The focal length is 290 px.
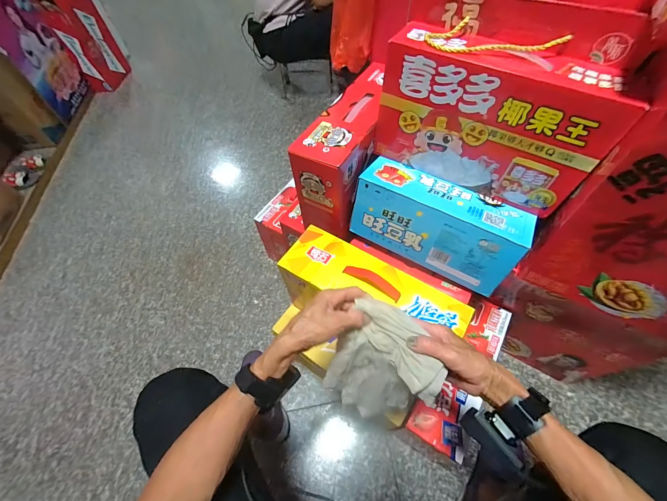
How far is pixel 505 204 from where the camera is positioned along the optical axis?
1.752ft

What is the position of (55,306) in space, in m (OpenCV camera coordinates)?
(-0.998, 0.201, 1.053)

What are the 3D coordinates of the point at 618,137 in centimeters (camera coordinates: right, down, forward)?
(37.2, -14.8, 38.3)

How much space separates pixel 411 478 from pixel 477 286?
53.0 centimetres

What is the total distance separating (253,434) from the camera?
696 millimetres

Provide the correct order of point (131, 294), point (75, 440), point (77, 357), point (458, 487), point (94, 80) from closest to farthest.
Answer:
1. point (458, 487)
2. point (75, 440)
3. point (77, 357)
4. point (131, 294)
5. point (94, 80)

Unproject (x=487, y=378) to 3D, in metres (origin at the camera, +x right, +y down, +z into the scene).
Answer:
(0.189, 0.156, 0.358)

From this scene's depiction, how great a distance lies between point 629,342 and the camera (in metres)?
0.592

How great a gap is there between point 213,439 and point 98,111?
246.6cm

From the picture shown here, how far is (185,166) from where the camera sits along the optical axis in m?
1.495

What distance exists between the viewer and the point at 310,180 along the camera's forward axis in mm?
561

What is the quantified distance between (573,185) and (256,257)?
94.2 centimetres

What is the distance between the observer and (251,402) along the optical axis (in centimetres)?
35.1

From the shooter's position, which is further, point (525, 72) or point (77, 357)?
point (77, 357)

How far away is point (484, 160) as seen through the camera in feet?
1.647

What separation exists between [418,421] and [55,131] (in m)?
2.469

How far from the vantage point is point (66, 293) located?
1.086m

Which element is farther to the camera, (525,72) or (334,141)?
(334,141)

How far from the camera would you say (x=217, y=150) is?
1.554 metres

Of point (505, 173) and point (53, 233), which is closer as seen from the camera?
point (505, 173)

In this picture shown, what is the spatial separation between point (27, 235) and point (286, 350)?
1579 millimetres

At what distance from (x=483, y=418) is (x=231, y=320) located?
806 mm

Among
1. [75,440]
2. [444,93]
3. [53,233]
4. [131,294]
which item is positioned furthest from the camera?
[53,233]
